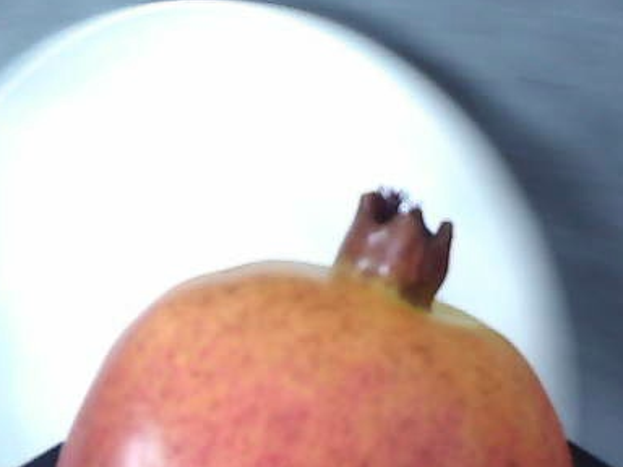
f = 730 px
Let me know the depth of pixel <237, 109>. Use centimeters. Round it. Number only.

22

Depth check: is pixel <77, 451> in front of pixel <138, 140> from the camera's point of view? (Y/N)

Y

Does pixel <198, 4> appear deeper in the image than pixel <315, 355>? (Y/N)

Y

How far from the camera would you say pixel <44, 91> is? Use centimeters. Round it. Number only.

23

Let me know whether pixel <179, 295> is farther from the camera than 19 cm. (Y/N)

N

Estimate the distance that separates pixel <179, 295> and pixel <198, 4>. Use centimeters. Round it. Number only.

13

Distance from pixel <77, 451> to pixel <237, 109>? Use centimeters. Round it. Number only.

14

